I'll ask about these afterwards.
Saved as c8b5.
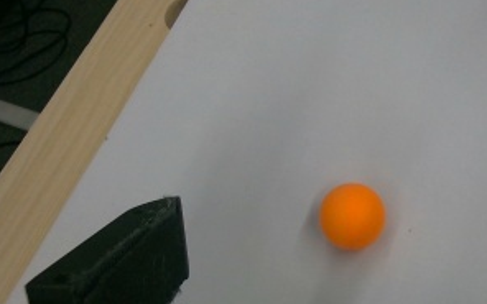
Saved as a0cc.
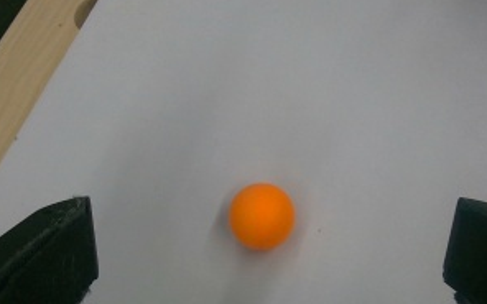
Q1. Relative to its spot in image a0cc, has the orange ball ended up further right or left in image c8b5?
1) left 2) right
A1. 2

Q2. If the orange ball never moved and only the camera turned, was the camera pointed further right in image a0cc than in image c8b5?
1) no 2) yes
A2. 2

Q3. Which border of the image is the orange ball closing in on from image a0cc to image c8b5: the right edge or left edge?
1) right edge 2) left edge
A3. 1

